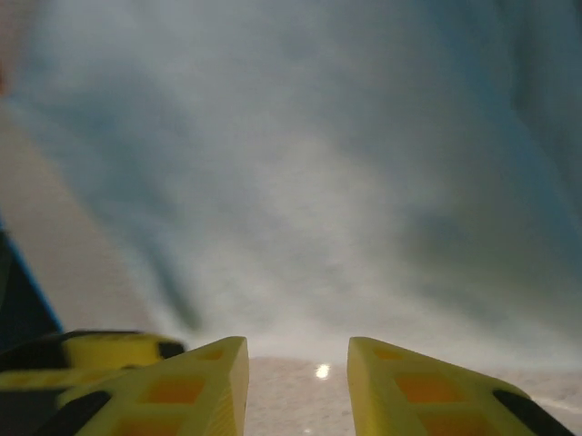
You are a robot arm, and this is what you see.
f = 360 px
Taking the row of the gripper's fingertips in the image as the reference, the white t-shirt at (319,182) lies above it.
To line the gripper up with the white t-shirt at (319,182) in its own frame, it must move 0.6 in up.
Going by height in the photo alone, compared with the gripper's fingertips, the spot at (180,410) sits lower.
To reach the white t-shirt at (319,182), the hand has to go right.
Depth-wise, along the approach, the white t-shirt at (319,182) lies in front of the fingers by 3.4 in.
